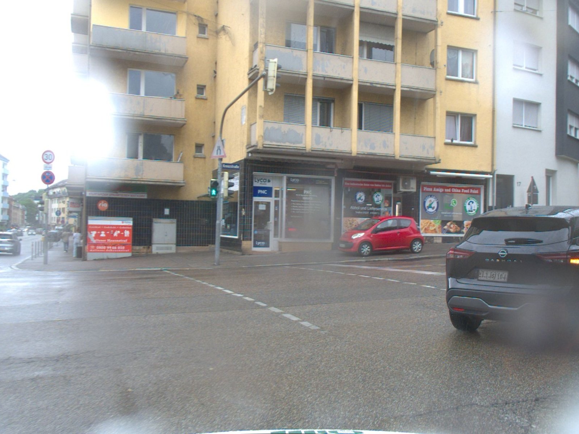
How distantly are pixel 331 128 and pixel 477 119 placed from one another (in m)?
8.57

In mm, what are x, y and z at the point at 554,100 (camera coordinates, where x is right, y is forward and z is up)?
(14147, 31184, 5940)

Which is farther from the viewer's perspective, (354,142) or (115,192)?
(115,192)

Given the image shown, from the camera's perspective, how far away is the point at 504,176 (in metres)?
29.4

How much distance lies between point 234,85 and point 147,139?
5763 mm

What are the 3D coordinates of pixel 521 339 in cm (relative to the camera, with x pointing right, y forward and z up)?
(273, 690, -137)

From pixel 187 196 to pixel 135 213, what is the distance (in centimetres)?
268

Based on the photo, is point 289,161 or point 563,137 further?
point 563,137

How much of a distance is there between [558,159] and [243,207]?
18110mm

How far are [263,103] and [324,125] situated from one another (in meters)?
4.08

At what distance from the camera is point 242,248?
2410 cm

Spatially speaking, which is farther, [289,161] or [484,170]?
[484,170]

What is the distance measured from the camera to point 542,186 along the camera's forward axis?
30.4m

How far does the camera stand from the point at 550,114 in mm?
30898

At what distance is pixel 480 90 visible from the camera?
28174 millimetres

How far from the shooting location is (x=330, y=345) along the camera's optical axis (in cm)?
693

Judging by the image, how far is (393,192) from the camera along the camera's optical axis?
26889 millimetres

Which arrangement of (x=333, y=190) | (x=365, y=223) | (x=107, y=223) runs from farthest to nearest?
(x=107, y=223) > (x=333, y=190) > (x=365, y=223)

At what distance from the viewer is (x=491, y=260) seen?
6.68 meters

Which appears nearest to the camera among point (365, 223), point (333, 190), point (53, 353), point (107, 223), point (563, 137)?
point (53, 353)

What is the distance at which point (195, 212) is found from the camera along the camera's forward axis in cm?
2946

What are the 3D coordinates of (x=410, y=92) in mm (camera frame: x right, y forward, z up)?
(5327, 25775, 5245)

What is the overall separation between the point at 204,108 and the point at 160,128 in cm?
242
